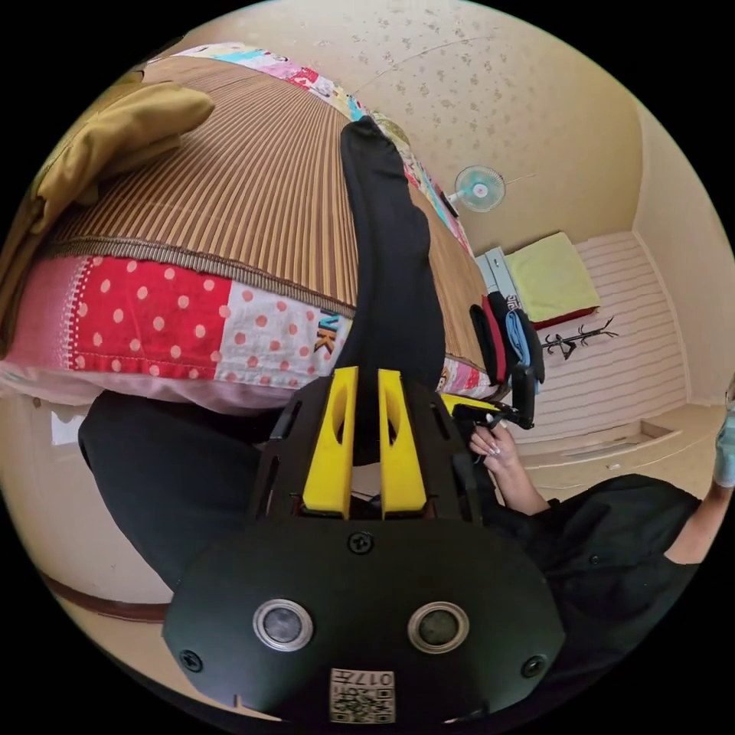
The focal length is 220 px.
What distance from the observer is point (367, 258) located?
306mm
